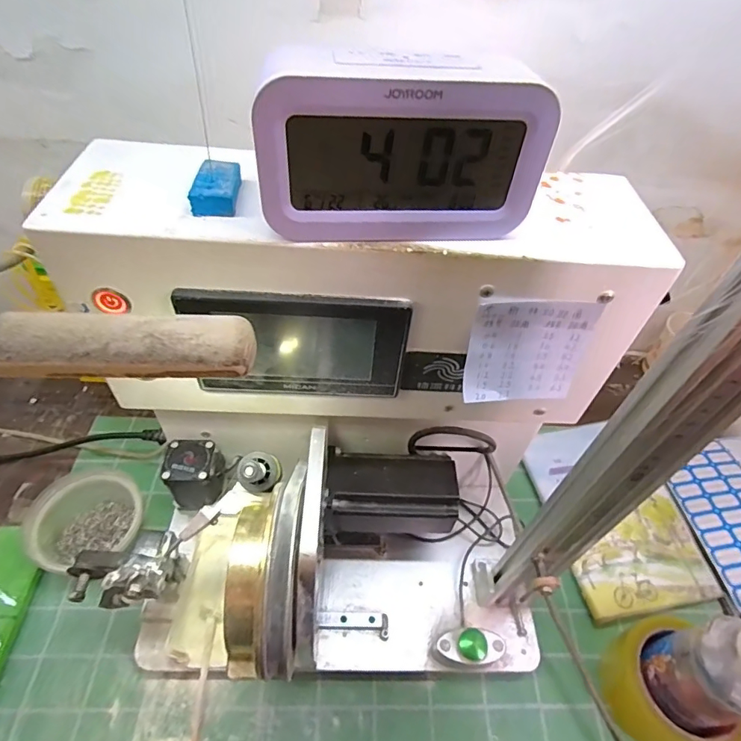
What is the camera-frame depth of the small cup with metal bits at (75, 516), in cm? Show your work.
Opposite edges: (21, 522), (141, 522)
Real size parallel to the image plane ≈ 11.6 cm
Size in the image = 141 − 21 = 120 px
Focal length ≈ 470 px
Depth = focal length × real size / size in the image = 470 × 11.6 / 120 = 45.4 cm
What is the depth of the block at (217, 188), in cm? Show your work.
Opposite edges: (213, 159), (213, 216)
Real size parallel to the image plane ≈ 3.2 cm
Size in the image = 216 − 159 = 57 px
Depth = focal length × real size / size in the image = 470 × 3.2 / 57 = 26.4 cm
